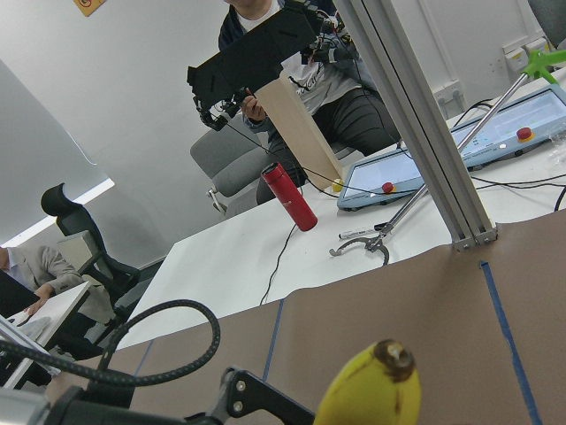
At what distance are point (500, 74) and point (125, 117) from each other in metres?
2.359

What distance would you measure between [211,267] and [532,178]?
0.983 meters

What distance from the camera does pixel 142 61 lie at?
8.367ft

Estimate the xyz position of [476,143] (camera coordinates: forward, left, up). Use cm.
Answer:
(103.9, -48.8, 17.1)

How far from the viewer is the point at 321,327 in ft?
2.409

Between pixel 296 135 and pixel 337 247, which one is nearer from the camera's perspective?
pixel 337 247

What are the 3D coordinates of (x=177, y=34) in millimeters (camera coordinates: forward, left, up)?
(2435, 636, 1049)

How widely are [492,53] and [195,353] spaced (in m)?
2.247

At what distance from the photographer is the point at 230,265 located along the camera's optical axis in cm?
134.0

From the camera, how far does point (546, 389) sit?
0.456 metres

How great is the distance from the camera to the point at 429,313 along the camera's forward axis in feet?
2.051

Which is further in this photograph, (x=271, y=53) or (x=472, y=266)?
(x=271, y=53)

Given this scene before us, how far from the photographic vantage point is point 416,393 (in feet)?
0.938

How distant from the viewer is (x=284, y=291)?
105.8 centimetres

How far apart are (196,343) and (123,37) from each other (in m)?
2.215

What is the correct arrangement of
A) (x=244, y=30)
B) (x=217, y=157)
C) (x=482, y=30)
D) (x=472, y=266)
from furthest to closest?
1. (x=217, y=157)
2. (x=482, y=30)
3. (x=244, y=30)
4. (x=472, y=266)

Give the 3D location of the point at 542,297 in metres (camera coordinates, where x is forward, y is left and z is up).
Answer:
(0.543, -0.344, -0.116)

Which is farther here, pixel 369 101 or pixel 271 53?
pixel 369 101

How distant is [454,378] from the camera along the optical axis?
0.526 m

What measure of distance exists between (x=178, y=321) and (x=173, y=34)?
6.121ft

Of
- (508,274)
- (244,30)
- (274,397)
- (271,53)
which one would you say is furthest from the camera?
(244,30)

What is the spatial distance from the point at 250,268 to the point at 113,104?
2.026 metres

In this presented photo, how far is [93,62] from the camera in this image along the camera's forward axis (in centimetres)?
259.8
